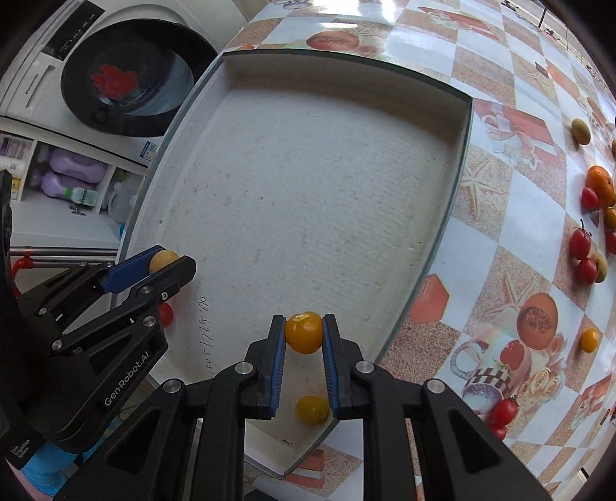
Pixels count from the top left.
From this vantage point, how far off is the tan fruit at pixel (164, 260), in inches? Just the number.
5.6
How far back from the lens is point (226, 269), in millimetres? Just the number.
165
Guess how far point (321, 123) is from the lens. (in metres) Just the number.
0.150
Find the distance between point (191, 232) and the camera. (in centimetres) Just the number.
17.7
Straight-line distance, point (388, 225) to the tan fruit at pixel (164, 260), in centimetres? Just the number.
14.9
